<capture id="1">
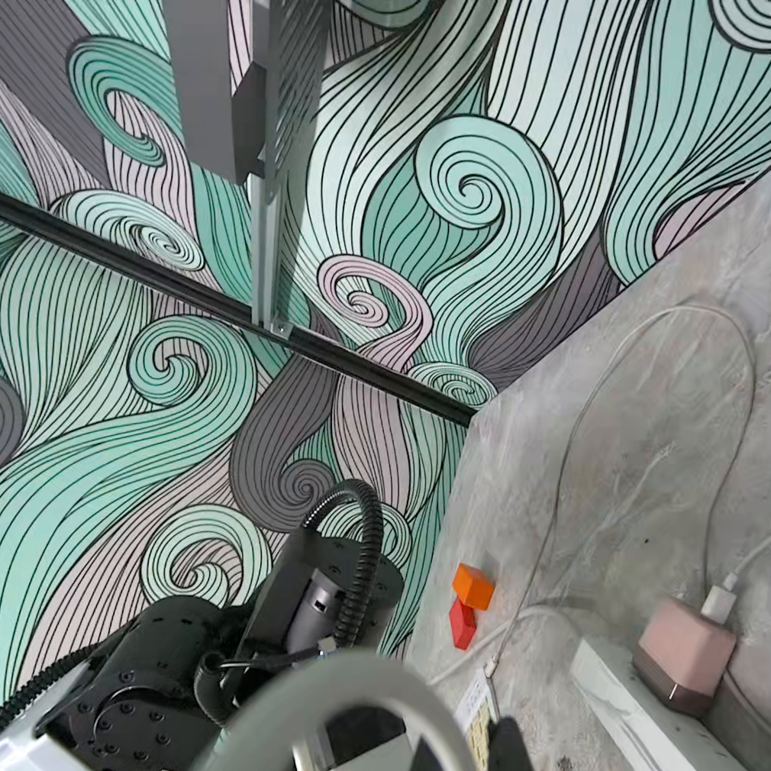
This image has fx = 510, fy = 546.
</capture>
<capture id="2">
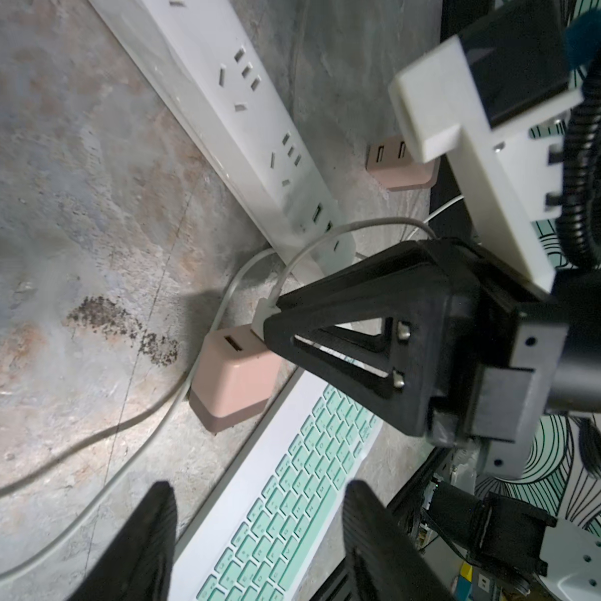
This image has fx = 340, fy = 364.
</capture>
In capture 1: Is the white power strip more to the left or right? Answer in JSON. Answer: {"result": "right"}
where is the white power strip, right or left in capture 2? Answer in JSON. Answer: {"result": "left"}
